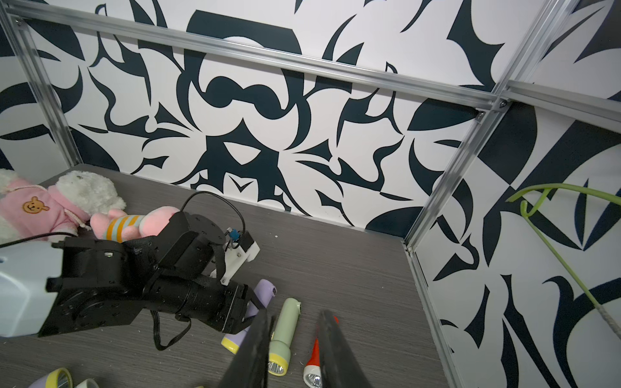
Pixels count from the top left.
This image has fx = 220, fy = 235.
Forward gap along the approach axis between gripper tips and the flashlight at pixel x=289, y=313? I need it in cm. Counting only the direction the gripper points, the flashlight at pixel x=289, y=313 is ahead of the jaw tips by 21.9 cm.
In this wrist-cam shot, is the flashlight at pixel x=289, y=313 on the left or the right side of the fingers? Horizontally, the flashlight at pixel x=289, y=313 is offset from the gripper to the left.
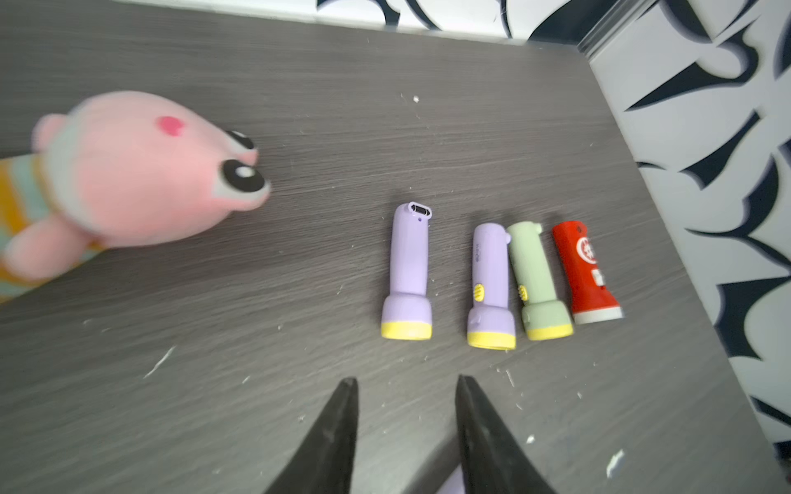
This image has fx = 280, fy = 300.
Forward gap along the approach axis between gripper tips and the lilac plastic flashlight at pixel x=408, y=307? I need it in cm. Counting only the direction the gripper points, the lilac plastic flashlight at pixel x=408, y=307 is ahead of the jaw tips by 12.1 cm.
